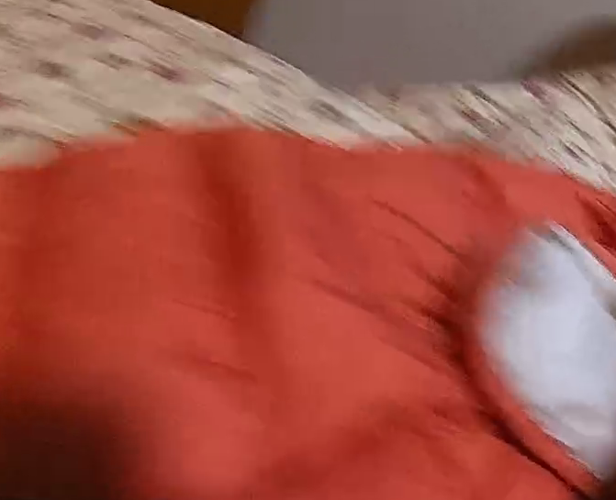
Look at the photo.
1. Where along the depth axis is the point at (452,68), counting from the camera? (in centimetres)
131.0 cm
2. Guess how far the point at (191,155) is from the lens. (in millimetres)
212 mm
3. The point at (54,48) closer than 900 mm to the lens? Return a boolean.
True
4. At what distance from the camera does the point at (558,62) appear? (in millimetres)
1150 mm
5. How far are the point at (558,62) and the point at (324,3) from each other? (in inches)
25.2 in
